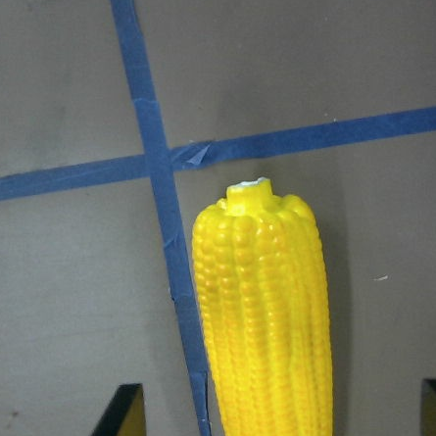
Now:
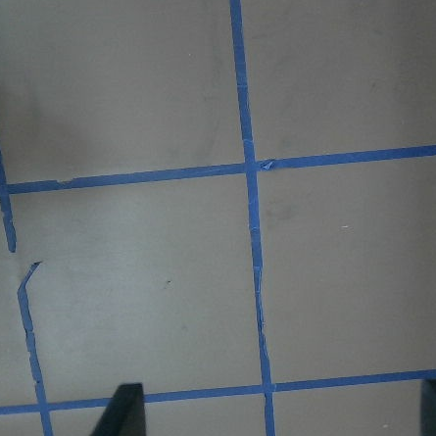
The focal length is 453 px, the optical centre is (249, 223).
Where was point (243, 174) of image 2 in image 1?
[144, 181]
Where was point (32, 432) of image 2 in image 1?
out of view
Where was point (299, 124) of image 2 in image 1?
[263, 55]
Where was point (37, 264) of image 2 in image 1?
out of view
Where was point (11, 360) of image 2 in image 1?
out of view
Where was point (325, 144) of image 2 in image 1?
[328, 99]
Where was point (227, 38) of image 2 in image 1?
out of view
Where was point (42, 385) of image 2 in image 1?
out of view
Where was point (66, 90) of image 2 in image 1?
out of view
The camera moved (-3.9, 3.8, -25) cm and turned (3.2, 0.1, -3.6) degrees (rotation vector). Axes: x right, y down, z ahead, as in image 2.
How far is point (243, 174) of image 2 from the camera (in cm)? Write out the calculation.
Match in image 1: (144, 181)
Lens distortion: small
Without the rotation = (144, 181) rotated by (-3.2, -0.1, 3.6) degrees = (146, 200)
Disparity in x = 146 - 243 = -97 px
Pixels from centre = 146 - 249 = -103 px
Depth = (focal length · move right - pixels from centre · move ahead) / disparity = (453 · (-3.9) - (-103) · (-25)) / (-97) = (-1766.7 - 2575) / (-97) = -4341.7 / (-97) = 44.8 cm
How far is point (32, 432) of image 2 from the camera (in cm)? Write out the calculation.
Match in image 1: out of view, so can't triangulate
Depth by eye ≈ 50.2 cm
